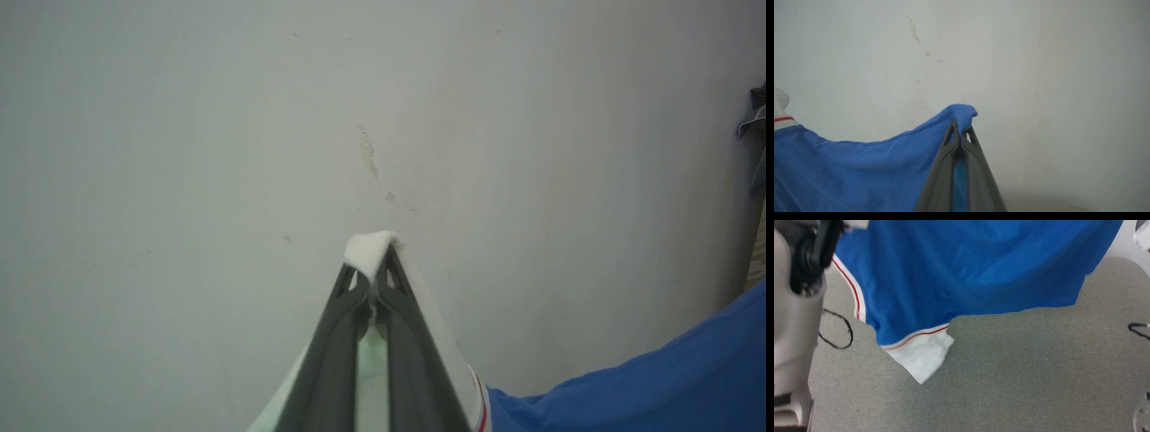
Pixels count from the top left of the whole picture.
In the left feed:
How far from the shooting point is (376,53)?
38.2 cm

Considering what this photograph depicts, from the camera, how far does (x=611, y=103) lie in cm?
45.0

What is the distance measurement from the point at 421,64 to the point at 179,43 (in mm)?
294

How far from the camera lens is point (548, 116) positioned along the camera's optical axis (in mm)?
434

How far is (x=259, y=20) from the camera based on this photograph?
0.35 m

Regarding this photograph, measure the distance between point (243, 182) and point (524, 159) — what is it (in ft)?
1.29

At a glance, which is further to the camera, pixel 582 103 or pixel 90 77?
pixel 582 103

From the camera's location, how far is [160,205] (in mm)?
354

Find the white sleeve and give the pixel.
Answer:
(366,248)

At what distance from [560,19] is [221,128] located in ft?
1.63

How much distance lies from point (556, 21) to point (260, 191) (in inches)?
18.94

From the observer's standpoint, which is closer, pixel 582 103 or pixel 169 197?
pixel 169 197

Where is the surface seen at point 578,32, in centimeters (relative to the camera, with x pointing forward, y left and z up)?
(42.9, -29.5, 26.1)

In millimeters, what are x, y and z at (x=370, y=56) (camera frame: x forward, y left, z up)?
(382, 14, 193)

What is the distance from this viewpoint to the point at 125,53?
1.073 ft

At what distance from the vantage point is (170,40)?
13.23 inches

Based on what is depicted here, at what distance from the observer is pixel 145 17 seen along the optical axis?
32.7cm
